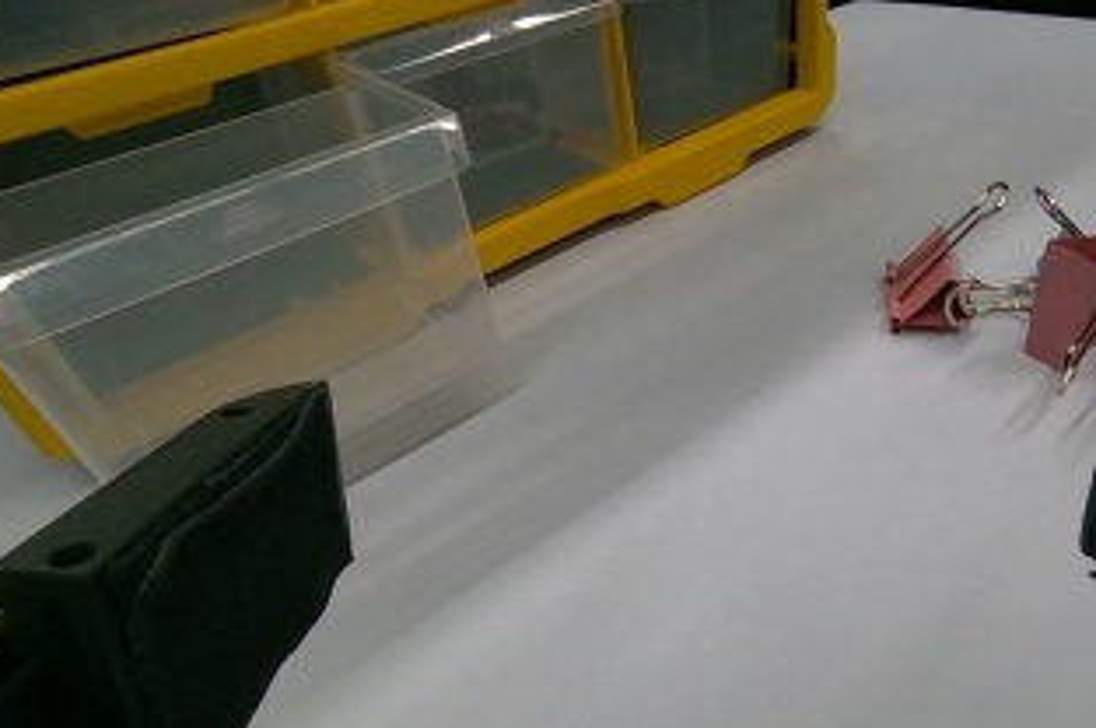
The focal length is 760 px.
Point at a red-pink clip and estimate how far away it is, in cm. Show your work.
Pixel: (1087, 260)
Endpoints: (1056, 369), (1095, 234)
Span in the image = √((1095 - 1056)² + (369 - 234)²) = 141 px
Real span ≈ 4.3 cm
Depth = focal length × real span / span in the image = 760 × 4.3 / 141 = 23.2 cm
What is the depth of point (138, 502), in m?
0.065
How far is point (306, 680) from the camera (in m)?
0.187
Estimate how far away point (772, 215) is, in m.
0.356
